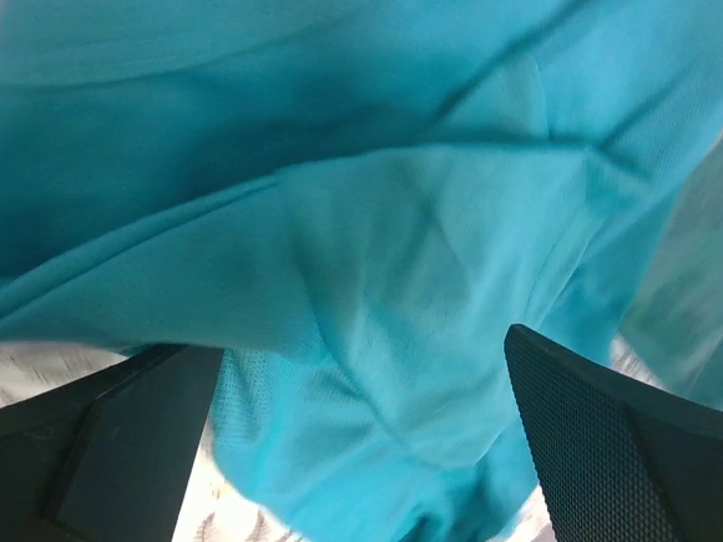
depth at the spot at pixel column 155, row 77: 4.0 in
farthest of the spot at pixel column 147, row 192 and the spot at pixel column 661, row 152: the spot at pixel column 661, row 152
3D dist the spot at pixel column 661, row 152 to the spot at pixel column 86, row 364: 7.9 in
